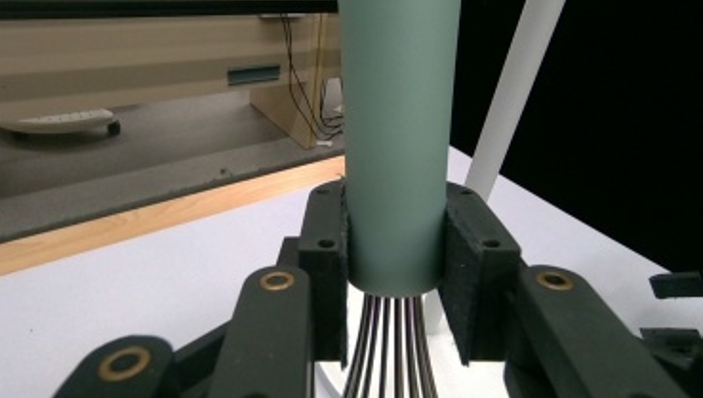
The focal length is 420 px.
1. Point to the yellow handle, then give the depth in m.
I can't answer that: there isn't a yellow handle in the photo.
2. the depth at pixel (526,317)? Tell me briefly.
I'd say 0.07 m.
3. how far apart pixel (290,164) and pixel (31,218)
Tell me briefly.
Straight line: 0.91 m.
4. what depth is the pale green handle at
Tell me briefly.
I'd estimate 0.08 m.
